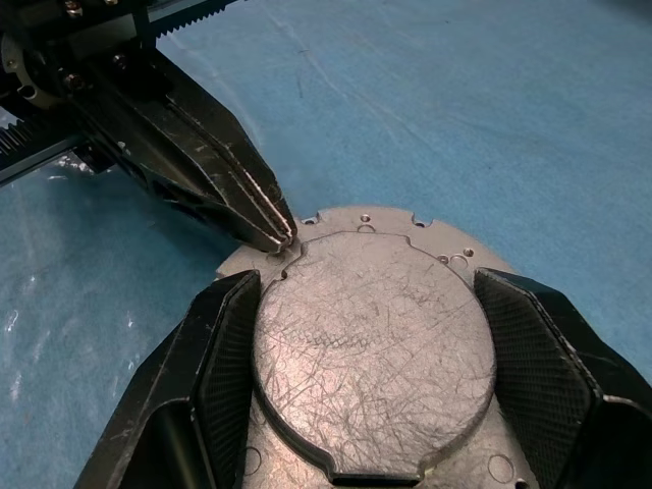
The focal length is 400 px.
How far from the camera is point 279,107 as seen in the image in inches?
8.33

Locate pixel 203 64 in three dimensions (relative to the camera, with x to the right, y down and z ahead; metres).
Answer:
(-0.070, -0.108, 0.235)

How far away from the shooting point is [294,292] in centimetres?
9.5

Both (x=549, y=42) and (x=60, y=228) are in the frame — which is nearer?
(x=60, y=228)

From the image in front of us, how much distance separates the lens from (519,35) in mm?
262

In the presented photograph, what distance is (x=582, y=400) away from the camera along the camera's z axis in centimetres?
6.1

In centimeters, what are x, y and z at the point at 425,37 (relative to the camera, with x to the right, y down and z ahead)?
(6.6, -13.6, 25.9)

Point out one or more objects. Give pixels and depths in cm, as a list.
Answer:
- lid (371, 341): 8.6 cm

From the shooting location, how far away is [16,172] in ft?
0.38

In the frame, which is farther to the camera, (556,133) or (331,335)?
(556,133)

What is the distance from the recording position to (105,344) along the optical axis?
13.3 centimetres

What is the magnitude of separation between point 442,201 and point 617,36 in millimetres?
204

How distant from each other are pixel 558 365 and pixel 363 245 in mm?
51

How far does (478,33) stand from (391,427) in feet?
0.90

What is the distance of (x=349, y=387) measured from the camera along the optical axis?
0.08m

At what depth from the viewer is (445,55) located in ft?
0.81

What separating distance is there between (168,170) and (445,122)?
0.15 meters
